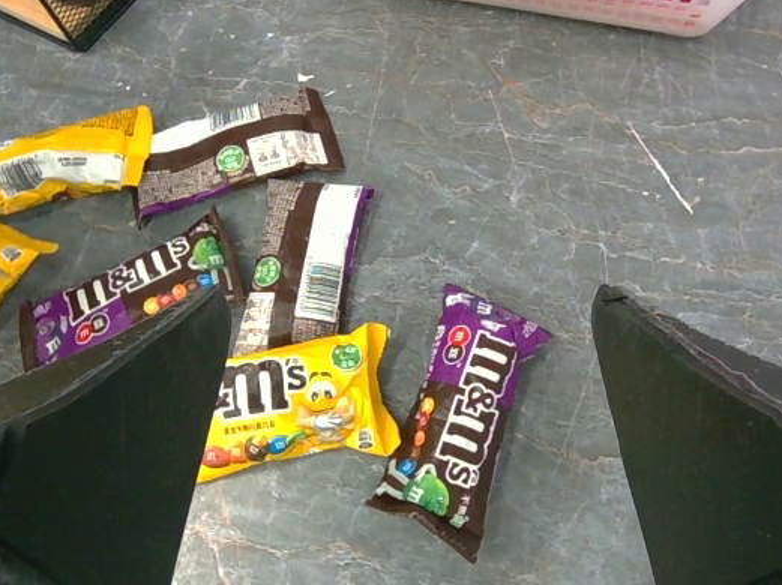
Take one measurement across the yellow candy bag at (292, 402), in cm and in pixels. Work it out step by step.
Actual span ≈ 5.2 cm
Edges: (284, 347), (300, 455)
Span in pixels = √((300 − 284)² + (455 − 347)²) = 109 px
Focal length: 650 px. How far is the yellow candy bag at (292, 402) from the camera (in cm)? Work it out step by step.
Depth = focal length × actual span / span in pixels = 650 × 5.2 / 109 = 31.0 cm
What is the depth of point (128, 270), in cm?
34.9
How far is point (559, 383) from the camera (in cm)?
33.3
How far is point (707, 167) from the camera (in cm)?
38.5
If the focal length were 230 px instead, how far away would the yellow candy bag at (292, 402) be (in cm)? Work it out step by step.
Depth = focal length × actual span / span in pixels = 230 × 5.2 / 109 = 11.0 cm
